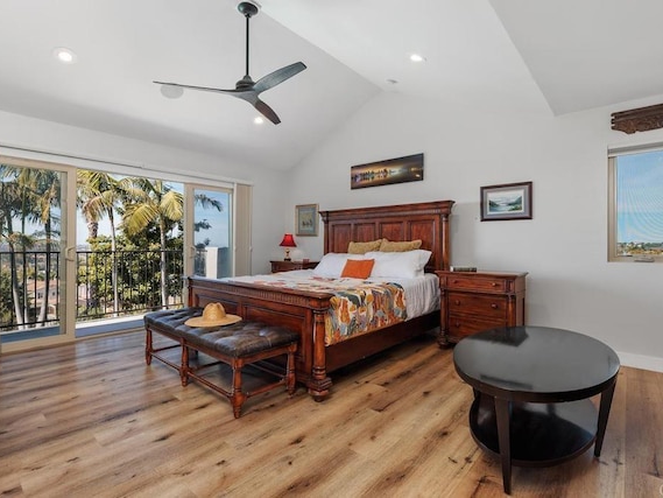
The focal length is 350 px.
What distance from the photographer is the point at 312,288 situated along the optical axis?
3163 millimetres

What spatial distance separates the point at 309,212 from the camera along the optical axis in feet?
19.5

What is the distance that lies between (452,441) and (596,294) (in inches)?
92.2

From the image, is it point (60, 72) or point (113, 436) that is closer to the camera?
point (113, 436)

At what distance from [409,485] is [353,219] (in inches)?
148

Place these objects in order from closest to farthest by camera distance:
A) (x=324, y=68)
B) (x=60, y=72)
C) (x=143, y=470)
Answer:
(x=143, y=470)
(x=60, y=72)
(x=324, y=68)

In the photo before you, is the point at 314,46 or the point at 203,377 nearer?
the point at 203,377

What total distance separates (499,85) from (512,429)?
2788 mm

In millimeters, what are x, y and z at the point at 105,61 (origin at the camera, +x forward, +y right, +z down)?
(3356, -2074, -1730)

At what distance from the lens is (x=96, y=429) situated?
2.20m

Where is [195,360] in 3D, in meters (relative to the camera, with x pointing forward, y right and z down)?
(3.43, -1.29, 1.07)

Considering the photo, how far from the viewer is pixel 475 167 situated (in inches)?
160

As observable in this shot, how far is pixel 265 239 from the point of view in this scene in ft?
19.9

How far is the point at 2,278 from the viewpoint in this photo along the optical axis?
3968 mm

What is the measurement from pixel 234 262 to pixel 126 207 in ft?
8.11

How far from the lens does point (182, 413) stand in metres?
2.39

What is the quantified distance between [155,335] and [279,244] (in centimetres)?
247

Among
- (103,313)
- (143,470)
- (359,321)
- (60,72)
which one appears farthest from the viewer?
(103,313)

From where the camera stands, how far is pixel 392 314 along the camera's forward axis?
3.23 meters

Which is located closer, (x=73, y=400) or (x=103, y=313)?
(x=73, y=400)

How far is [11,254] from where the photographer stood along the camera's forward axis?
4002mm

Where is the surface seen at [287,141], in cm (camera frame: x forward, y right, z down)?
(546, -67, -165)

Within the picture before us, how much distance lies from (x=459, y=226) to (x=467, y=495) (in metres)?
3.11
